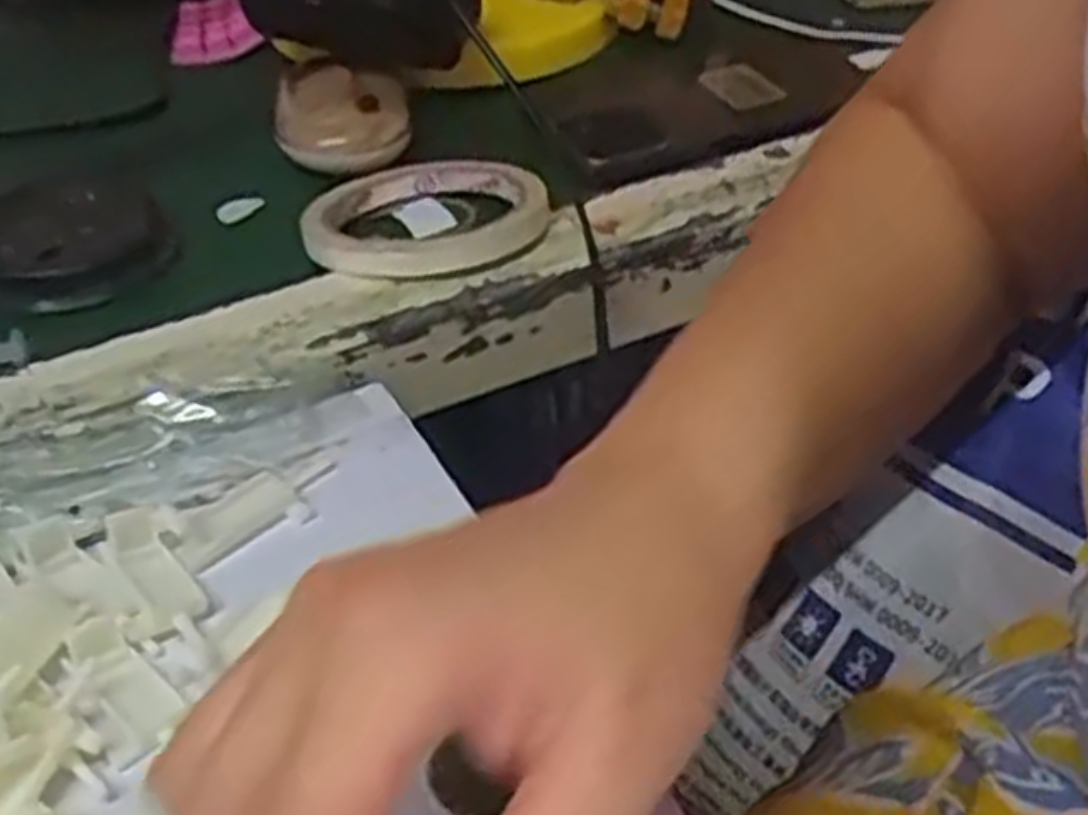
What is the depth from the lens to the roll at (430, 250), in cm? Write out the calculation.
Edges: (301, 238), (550, 206)
True size parallel to the image plane ≈ 10.2 cm
Size in the image = √((550 - 301)² + (238 - 206)²) = 251 px
Focal length ≈ 1240 px
Distance from the camera = focal length · true size / size in the image = 1240 · 10.2 / 251 = 50.4 cm
